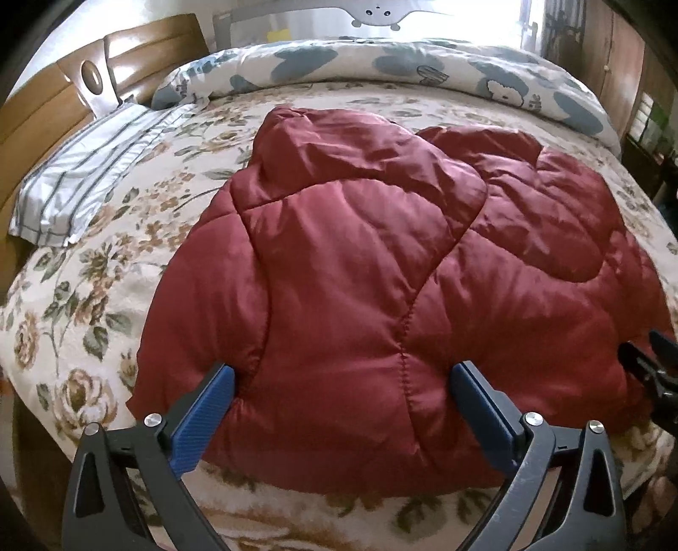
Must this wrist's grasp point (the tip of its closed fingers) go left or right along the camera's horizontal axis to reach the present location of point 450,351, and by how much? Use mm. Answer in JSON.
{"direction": "right", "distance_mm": 46}

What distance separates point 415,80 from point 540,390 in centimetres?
88.9

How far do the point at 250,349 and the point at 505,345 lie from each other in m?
0.112

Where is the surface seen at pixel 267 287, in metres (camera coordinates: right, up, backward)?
(-0.035, 0.001, -0.118)

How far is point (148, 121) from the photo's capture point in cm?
56.1

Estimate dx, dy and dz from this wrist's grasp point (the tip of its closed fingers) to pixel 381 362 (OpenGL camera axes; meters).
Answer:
(0.015, 0.006, 0.031)

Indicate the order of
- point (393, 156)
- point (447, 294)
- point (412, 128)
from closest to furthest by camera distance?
point (447, 294) < point (393, 156) < point (412, 128)

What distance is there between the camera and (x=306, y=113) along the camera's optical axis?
0.695ft

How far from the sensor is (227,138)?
448 millimetres

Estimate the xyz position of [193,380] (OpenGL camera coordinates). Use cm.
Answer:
(-6.8, -4.1, -10.0)

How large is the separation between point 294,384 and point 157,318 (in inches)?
3.48

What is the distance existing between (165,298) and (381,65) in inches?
34.12

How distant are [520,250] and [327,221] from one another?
4.26 inches

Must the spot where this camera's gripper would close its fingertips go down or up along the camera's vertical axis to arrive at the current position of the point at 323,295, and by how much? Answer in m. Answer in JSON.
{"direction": "up", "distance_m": 0.032}

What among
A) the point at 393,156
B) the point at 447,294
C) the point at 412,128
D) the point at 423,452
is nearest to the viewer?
the point at 423,452

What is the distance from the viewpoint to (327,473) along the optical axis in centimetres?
9.1

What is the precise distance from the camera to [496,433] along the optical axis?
6.4 cm

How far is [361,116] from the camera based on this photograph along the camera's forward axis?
0.671 ft

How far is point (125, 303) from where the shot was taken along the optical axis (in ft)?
0.747

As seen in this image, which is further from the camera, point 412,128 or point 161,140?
point 161,140

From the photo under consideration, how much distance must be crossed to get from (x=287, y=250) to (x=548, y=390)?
5.56 inches

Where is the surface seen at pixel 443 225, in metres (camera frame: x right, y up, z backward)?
(0.057, 0.036, -0.137)

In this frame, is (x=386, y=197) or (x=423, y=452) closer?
(x=423, y=452)

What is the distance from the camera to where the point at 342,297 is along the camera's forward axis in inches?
4.34

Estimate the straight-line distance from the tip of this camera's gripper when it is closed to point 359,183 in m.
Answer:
0.106

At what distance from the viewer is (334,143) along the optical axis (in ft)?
0.594

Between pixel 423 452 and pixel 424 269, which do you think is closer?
pixel 423 452
